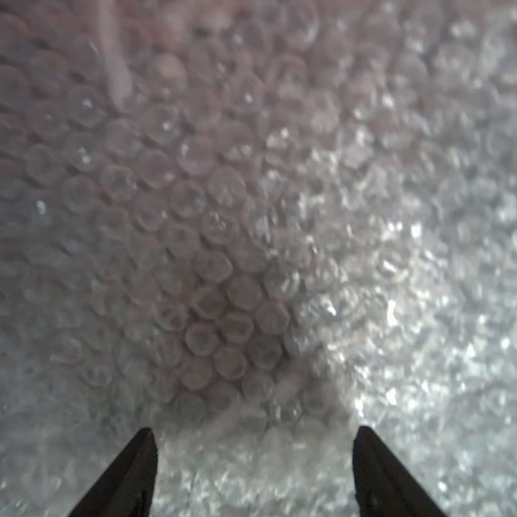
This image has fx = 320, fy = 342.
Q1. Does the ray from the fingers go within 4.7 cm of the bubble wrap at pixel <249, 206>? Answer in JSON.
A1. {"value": false}

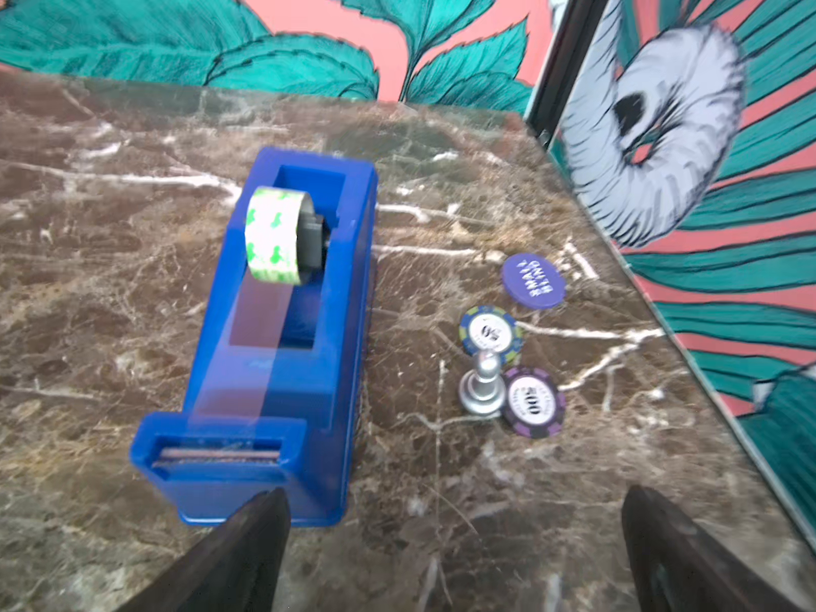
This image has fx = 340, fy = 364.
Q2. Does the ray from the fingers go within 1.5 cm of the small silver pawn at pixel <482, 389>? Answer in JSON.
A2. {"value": false}

